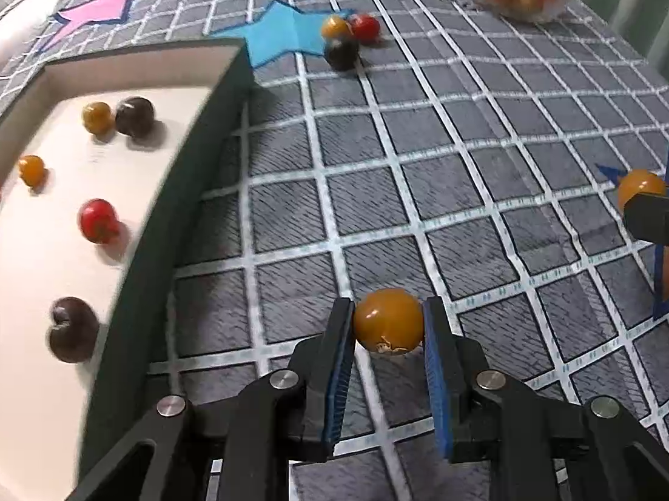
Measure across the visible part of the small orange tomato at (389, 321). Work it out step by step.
Actual size ≈ 2.1 cm
Edges: (389, 288), (389, 354)
Size in the image = 354 − 288 = 66 px
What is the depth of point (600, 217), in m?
0.188
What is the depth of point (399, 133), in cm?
21.0
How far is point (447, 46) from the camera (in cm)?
26.9
